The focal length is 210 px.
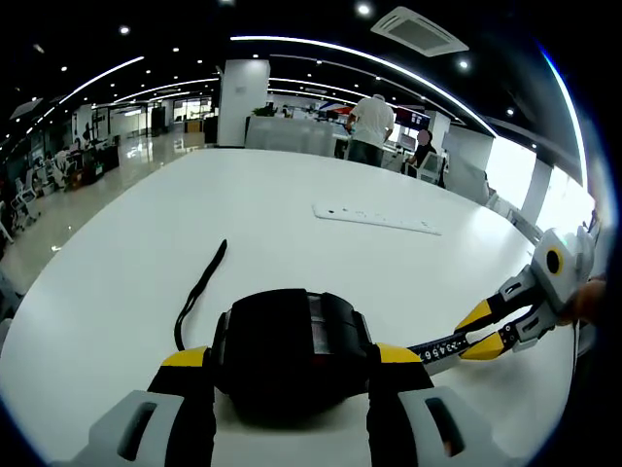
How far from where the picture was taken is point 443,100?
356.5 cm

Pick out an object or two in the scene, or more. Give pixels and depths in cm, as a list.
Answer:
- black tape measure [289,349]: 6.9 cm
- long white power strip [376,216]: 38.9 cm

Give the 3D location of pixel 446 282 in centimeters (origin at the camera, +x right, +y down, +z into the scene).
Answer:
(21.9, 5.5, 24.8)

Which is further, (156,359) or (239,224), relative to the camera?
(239,224)

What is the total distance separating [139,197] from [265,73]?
562.3 centimetres

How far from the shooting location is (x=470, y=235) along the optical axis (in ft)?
1.399

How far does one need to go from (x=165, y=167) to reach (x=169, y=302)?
53.4 cm

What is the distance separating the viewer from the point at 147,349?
0.394 feet

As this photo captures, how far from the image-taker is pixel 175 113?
4.260m

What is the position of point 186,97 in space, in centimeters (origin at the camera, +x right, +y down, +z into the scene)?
(-329.3, -428.0, 412.7)

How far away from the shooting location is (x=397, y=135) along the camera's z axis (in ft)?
12.034

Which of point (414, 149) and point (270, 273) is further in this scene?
point (414, 149)

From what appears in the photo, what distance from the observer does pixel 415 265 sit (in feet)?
0.894

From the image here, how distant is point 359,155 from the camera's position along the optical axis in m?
2.514

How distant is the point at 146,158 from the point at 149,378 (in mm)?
4879

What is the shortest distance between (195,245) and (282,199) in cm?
19.5

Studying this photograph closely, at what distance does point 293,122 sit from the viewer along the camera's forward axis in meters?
0.921

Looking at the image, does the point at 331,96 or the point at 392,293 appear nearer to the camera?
the point at 392,293
